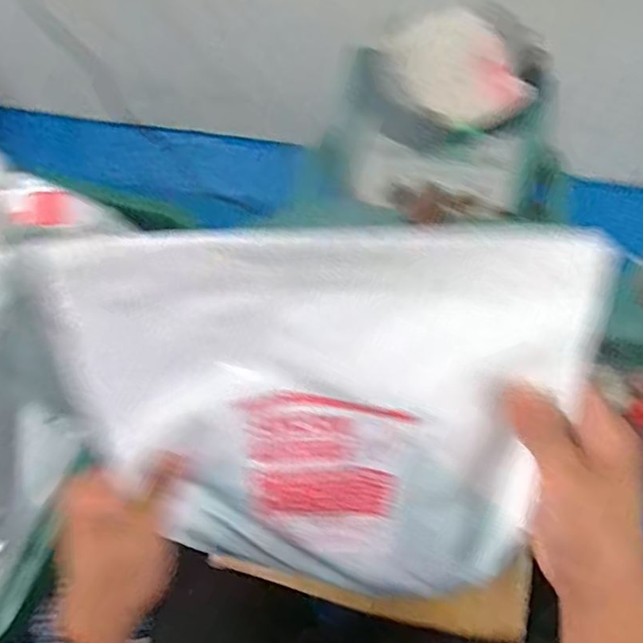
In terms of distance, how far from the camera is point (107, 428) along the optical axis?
30.4cm

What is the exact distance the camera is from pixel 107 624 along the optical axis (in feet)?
1.019

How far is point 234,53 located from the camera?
1439 mm

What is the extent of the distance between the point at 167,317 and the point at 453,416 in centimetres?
15.8

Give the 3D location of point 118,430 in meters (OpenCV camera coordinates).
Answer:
(-0.104, 0.057, 0.304)

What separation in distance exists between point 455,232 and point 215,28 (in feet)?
4.233

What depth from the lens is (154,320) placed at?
27.4cm

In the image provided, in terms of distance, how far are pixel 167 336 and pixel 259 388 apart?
5.7 cm

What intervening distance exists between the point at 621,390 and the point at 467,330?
0.241 metres

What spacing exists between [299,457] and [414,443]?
67mm

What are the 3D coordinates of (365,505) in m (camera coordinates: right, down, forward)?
(0.028, 0.114, 0.357)

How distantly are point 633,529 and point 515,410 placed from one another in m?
0.079

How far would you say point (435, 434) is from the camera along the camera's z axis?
0.327 m

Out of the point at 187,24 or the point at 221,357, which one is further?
the point at 187,24

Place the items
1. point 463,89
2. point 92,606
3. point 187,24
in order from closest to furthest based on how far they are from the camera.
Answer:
point 92,606 < point 463,89 < point 187,24

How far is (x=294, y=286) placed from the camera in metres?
0.280

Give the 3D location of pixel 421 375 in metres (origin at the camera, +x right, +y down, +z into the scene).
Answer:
(0.054, 0.030, 0.312)

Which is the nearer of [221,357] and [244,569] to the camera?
[221,357]

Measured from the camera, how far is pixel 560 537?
290mm

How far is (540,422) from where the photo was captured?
11.75 inches

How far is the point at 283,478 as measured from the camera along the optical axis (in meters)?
0.342

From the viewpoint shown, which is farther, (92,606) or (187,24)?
(187,24)

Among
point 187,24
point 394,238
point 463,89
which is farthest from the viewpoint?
point 187,24
